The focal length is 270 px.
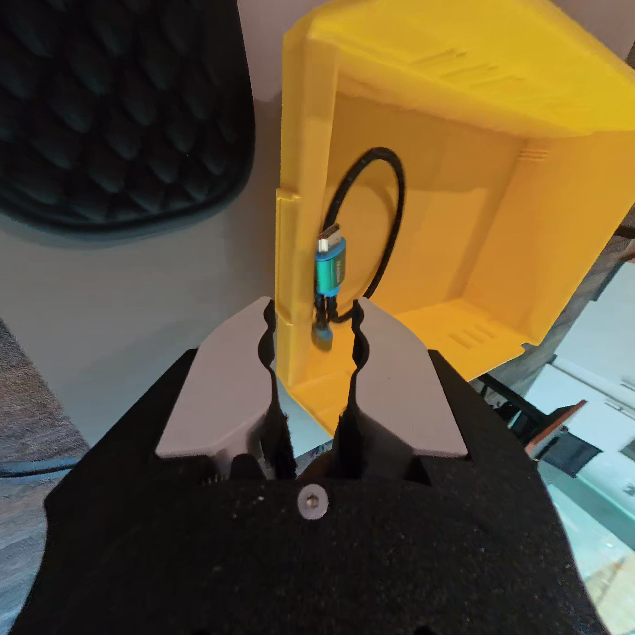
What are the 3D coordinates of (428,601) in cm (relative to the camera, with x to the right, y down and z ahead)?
(1.6, 4.2, 3.9)

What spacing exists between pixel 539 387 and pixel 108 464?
5.669m

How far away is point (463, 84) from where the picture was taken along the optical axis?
0.147 metres

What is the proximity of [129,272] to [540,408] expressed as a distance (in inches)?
230.47

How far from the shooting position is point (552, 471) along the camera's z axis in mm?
4104

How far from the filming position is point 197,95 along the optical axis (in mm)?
119

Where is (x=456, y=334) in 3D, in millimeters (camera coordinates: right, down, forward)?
(153, 19, 292)

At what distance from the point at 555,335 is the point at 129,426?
4769 millimetres

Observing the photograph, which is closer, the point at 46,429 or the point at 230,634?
the point at 230,634

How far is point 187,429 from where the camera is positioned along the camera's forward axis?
0.218 feet

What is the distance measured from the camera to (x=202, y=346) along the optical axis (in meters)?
0.093

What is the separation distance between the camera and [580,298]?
3320 millimetres

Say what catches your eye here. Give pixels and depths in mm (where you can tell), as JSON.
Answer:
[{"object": "yellow bin", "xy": [481, 103], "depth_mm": 177}, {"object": "short HDMI cable", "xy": [330, 267]}]

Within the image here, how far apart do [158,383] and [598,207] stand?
1.191 ft

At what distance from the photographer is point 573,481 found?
404.7cm

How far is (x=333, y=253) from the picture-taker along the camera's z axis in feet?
0.495

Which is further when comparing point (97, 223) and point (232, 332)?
point (97, 223)

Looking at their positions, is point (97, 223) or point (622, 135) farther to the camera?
point (622, 135)
